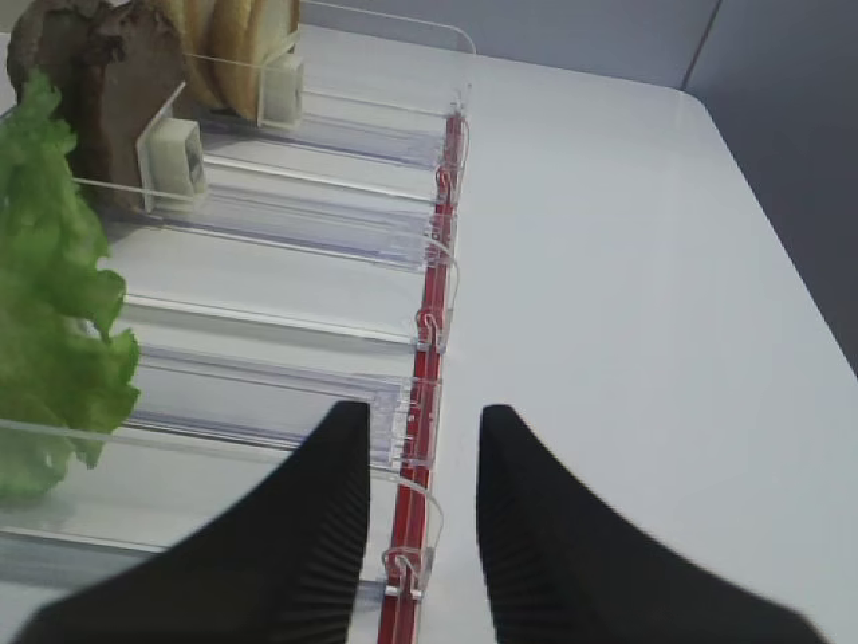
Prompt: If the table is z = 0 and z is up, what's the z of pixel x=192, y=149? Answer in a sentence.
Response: Its height is 36 millimetres.

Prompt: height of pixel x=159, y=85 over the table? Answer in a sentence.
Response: Its height is 61 millimetres.

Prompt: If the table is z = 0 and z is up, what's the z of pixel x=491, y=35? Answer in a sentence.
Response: It's 17 millimetres up.

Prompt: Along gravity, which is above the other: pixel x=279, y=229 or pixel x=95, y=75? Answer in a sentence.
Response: Pixel x=95, y=75 is higher.

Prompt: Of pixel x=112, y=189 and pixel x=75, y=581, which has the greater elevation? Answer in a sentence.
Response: Pixel x=112, y=189 is higher.

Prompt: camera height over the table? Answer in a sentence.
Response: The camera is at 202 millimetres.

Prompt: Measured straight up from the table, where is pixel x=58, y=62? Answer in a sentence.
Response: Its height is 81 millimetres.

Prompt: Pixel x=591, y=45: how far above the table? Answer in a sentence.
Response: Its height is 23 millimetres.

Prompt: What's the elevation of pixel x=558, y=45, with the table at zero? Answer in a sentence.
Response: It's 18 millimetres up.

